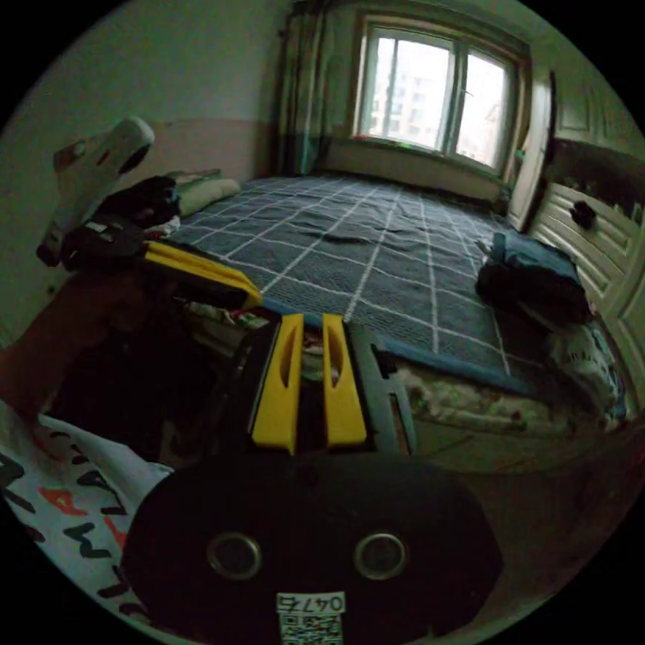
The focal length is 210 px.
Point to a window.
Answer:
(431, 97)

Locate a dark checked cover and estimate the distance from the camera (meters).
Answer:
(378, 248), 0.740 meters

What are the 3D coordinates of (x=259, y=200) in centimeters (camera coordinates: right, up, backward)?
(-39.5, 76.6, -114.0)

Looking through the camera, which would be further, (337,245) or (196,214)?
(196,214)

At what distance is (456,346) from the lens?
423 mm

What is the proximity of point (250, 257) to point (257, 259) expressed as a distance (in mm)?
28

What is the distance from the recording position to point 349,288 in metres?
0.532

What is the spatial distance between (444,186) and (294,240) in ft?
7.170

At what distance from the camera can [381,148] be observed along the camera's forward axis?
176.7 centimetres

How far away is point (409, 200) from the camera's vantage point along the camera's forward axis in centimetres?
147.7

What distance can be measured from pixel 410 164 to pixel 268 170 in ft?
5.278

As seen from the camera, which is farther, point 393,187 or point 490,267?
point 393,187

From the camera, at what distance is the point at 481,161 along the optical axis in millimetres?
1521

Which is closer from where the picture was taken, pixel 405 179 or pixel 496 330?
pixel 496 330

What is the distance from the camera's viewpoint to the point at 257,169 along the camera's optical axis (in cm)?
179.9

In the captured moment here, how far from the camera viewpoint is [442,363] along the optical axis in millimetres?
382

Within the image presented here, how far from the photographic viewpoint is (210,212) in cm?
95.8

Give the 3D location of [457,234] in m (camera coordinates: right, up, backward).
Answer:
(0.798, 0.511, -1.004)

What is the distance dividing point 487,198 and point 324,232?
2.323 m
